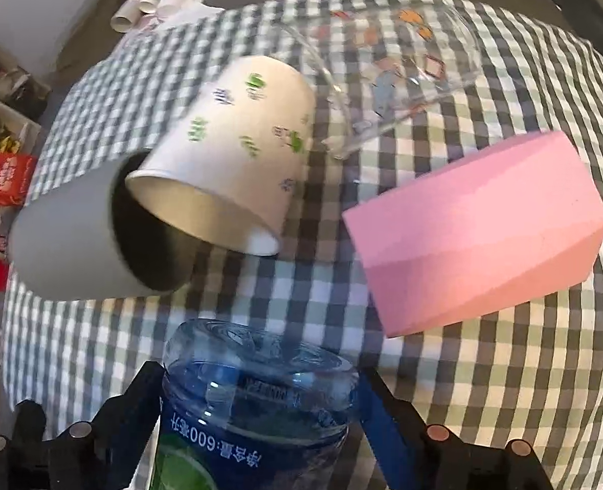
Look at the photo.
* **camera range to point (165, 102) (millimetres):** 210
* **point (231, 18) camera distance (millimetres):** 227
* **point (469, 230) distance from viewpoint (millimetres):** 90
